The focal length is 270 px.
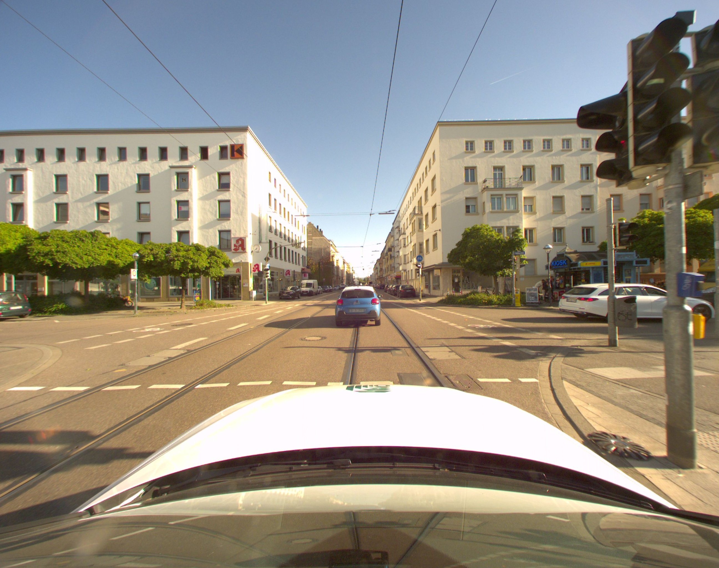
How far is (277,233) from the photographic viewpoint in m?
37.3

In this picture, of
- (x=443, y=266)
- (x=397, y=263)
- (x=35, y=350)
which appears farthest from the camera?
(x=397, y=263)

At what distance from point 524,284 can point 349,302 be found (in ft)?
81.6

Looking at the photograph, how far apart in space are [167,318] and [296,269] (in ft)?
105

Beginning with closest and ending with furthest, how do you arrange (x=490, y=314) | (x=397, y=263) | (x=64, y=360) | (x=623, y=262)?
(x=64, y=360) < (x=490, y=314) < (x=623, y=262) < (x=397, y=263)

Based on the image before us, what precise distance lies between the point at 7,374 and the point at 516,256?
21.0m

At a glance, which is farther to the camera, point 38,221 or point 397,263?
point 397,263

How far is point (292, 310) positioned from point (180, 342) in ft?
31.3

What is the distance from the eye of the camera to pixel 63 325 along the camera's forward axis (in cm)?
1303

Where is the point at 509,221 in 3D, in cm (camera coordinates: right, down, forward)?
(1451, -601, 2682)

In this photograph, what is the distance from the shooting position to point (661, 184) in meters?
2.32

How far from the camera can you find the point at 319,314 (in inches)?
579

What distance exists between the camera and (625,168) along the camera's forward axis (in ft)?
7.61

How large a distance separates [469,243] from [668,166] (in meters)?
17.6

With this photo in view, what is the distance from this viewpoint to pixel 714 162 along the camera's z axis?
2222 mm

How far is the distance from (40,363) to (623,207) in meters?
41.3

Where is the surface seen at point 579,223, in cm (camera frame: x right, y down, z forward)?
(2214, -601, 2765)

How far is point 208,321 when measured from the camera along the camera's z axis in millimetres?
12383

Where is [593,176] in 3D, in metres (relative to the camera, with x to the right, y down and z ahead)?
(2.36, -1.08, 2.77)

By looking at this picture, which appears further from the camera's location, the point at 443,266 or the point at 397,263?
the point at 397,263

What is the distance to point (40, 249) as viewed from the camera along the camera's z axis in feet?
53.4

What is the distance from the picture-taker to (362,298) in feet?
31.1

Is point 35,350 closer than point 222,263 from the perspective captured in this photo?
Yes
